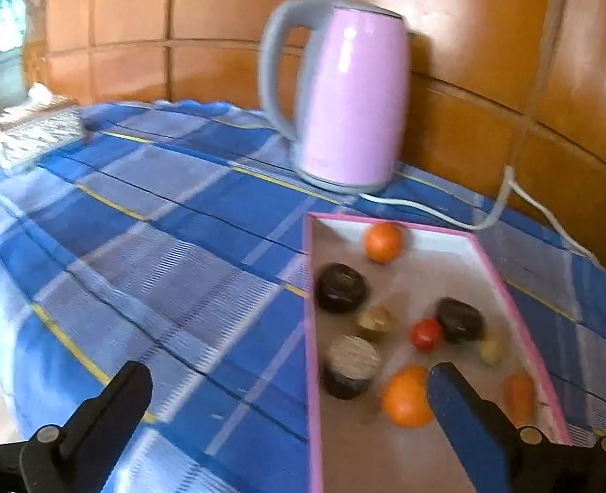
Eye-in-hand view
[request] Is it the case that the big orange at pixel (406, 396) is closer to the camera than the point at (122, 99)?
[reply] Yes
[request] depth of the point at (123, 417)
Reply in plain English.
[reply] The range from the camera to the point at (123, 417) is 76 millimetres.
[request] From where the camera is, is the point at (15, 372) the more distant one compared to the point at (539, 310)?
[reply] No
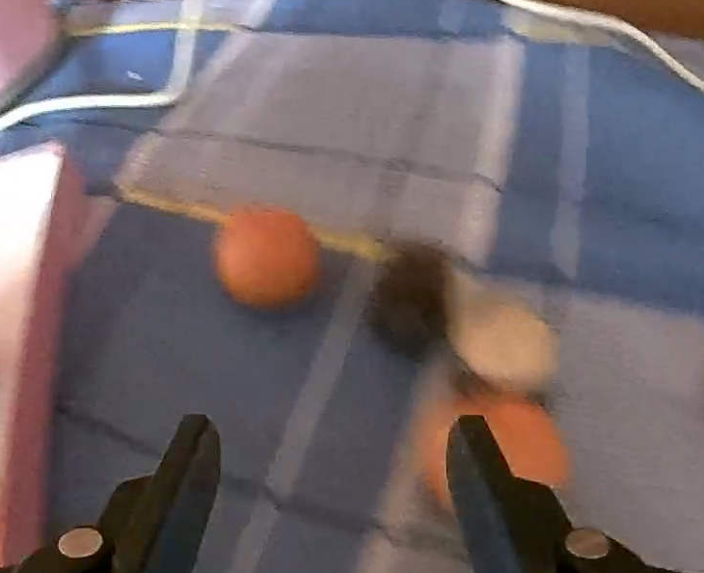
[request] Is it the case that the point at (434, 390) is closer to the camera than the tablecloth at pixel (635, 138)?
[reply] Yes
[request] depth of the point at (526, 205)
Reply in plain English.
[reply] The range from the camera to the point at (526, 205) is 247 millimetres.
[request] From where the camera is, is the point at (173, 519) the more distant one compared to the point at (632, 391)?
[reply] No
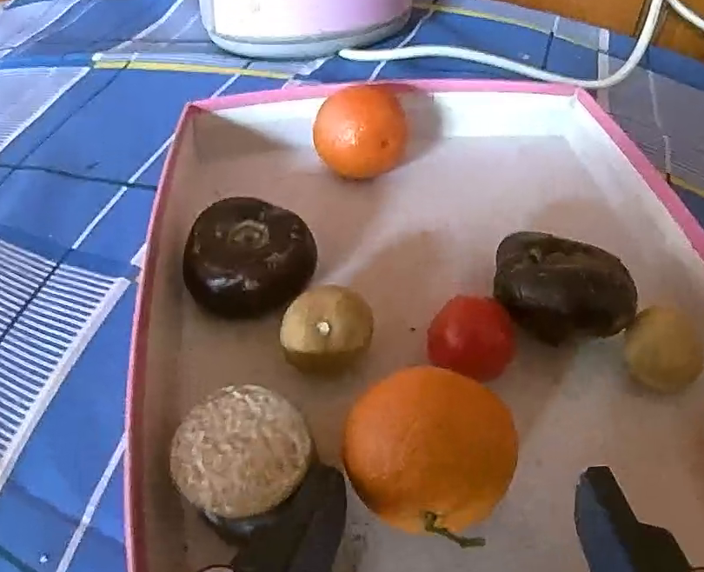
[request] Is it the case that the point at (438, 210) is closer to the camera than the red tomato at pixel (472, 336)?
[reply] No
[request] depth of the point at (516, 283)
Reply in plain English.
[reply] The range from the camera to the point at (516, 283) is 153 millimetres.
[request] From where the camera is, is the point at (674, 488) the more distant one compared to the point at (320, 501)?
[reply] Yes
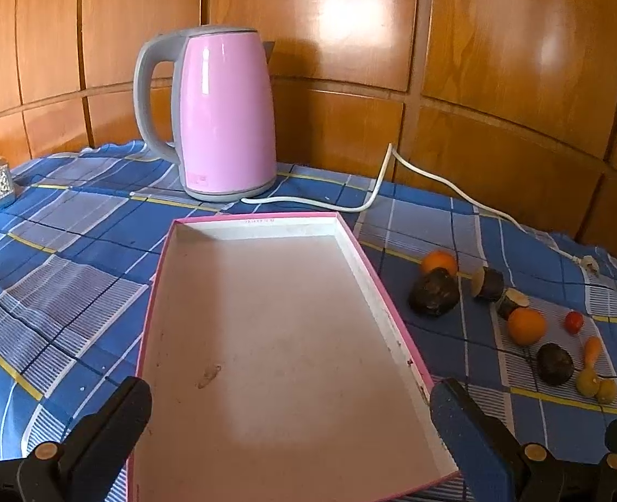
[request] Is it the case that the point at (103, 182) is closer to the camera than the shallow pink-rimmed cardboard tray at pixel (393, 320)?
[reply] No
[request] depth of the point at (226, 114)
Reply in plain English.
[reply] The range from the camera to the point at (226, 114) is 396 millimetres.
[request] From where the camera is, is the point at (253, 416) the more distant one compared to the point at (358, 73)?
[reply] No
